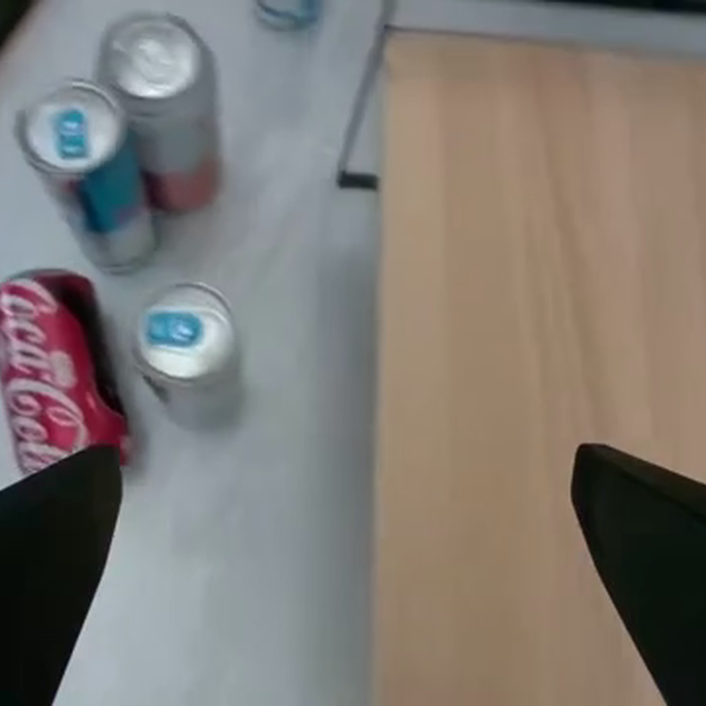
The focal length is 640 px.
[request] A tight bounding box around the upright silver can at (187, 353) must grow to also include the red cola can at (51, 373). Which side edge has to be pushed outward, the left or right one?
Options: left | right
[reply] left
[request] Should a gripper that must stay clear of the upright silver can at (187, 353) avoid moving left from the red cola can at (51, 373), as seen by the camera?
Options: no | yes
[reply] no
